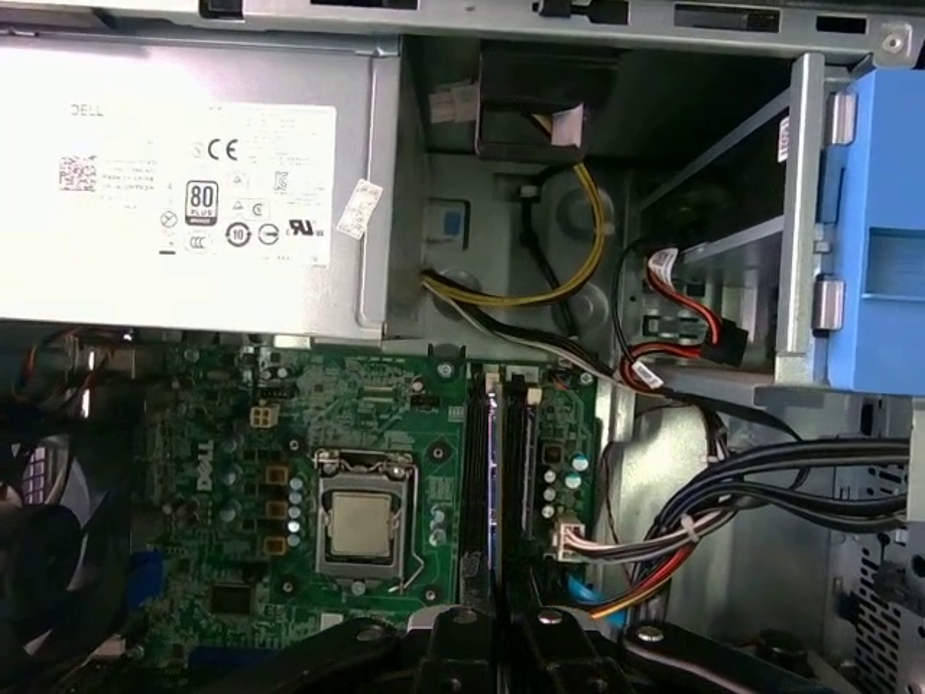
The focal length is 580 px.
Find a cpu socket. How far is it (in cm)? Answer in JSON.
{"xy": [364, 485], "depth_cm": 29.2}
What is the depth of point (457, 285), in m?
0.278
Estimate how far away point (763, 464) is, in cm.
22.8
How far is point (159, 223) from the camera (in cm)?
15.4
